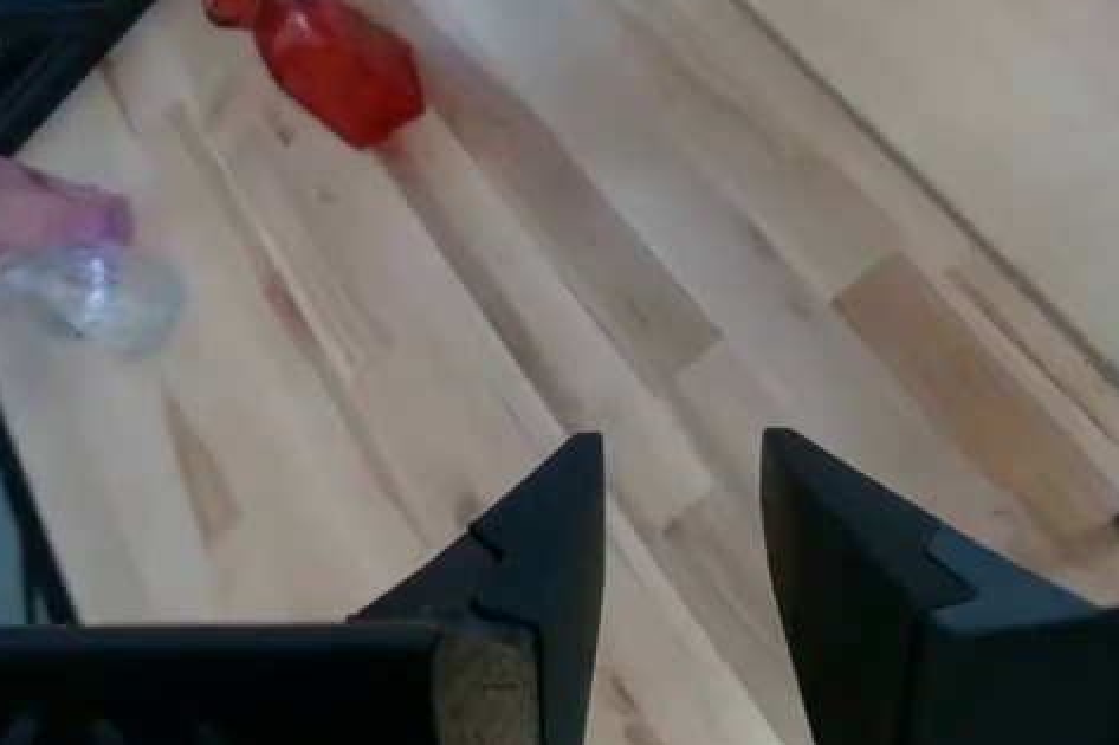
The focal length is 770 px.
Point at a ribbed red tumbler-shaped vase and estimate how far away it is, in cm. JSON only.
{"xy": [341, 62], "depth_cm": 39.0}
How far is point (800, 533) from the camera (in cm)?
8.6
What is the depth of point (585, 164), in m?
0.393
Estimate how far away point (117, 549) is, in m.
0.458
